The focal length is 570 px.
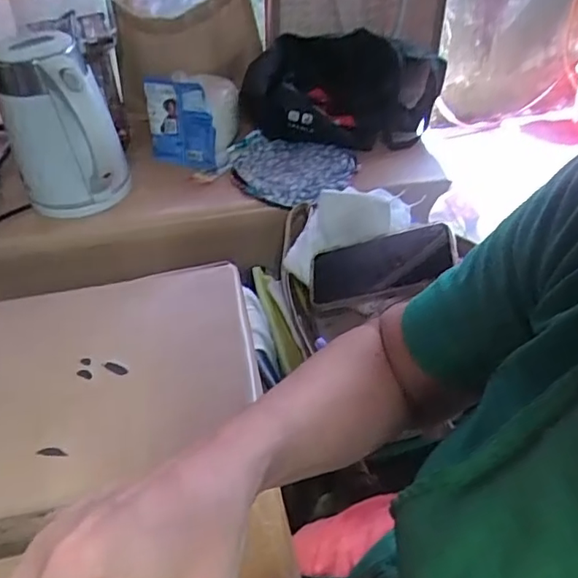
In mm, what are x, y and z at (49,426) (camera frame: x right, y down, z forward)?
(-220, 126, 521)

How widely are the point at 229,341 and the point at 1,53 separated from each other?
455 millimetres

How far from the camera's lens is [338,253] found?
67.8 cm

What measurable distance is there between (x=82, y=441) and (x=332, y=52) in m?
0.694

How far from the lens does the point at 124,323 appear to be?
636 millimetres

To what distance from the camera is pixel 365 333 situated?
1.368 feet

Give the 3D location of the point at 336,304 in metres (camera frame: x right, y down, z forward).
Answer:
(0.055, 0.018, 0.657)

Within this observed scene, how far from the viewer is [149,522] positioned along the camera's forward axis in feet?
0.738

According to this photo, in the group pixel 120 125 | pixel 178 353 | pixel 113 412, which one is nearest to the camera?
pixel 113 412

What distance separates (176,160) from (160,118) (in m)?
0.072

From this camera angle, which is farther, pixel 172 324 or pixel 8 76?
pixel 8 76

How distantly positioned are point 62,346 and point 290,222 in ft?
1.114

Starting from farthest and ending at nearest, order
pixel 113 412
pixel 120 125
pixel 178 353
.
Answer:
pixel 120 125, pixel 178 353, pixel 113 412

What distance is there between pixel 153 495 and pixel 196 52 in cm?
91.5

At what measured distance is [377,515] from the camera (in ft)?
1.769

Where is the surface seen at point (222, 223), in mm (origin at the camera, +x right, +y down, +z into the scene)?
(-97, -94, 821)

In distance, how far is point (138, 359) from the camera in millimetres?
587

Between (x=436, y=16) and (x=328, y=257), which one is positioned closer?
(x=328, y=257)

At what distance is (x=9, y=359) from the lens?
587 mm

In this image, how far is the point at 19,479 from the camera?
1.600 feet

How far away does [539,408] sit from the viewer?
0.244m

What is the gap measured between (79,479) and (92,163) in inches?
17.38

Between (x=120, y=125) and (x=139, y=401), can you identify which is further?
(x=120, y=125)
